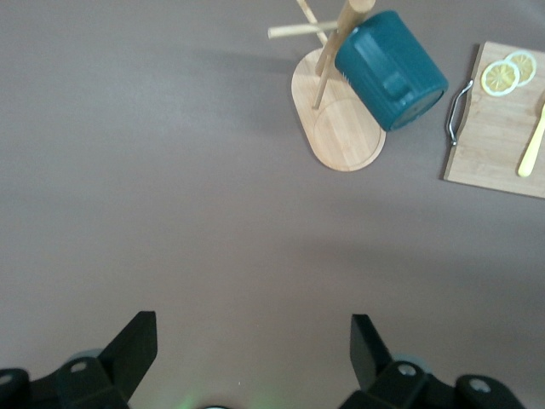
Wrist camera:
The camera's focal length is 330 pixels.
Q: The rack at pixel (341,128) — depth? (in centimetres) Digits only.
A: 59.0
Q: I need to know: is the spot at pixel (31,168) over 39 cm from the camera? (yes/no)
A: Yes
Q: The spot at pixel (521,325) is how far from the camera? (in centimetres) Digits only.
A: 66.6
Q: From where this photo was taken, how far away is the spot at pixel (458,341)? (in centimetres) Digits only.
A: 67.3
